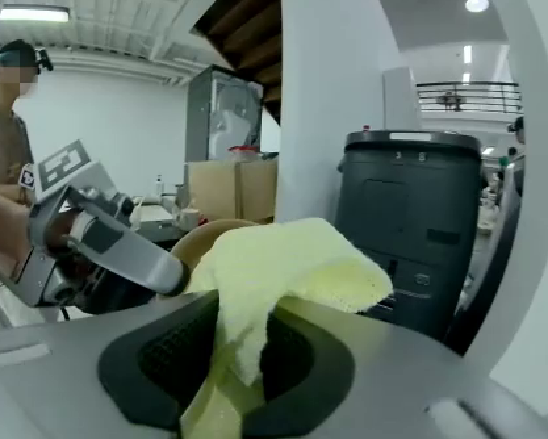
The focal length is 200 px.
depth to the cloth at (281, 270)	4.1 in
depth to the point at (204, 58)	82.4 in
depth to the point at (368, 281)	4.6 in
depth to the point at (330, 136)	38.4 in
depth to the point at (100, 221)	4.2 in
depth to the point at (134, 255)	4.1 in
